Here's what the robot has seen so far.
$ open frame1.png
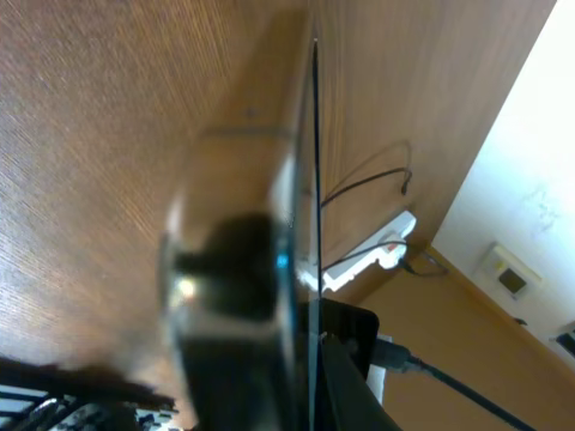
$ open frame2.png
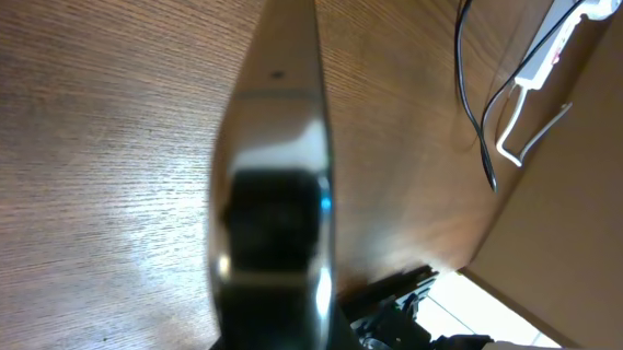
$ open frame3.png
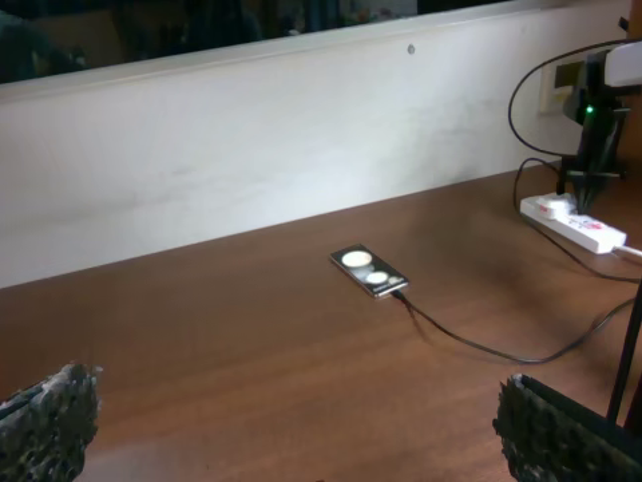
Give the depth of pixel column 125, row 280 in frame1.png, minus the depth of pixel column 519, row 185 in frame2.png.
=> -50.9 centimetres
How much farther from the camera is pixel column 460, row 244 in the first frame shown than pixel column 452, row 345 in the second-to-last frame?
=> 56.5 centimetres
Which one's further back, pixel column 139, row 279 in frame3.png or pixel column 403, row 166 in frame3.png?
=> pixel column 403, row 166 in frame3.png
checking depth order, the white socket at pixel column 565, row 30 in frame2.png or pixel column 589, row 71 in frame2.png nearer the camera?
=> the white socket at pixel column 565, row 30 in frame2.png
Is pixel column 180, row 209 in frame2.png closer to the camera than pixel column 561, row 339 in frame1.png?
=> yes
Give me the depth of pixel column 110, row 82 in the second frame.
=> roughly 14.6 centimetres
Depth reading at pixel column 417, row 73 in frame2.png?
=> roughly 31.6 centimetres
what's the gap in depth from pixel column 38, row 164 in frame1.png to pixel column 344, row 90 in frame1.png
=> roughly 12.5 centimetres
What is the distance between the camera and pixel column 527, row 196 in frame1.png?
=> roughly 72.9 centimetres
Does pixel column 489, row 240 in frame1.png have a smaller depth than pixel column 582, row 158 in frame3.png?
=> no
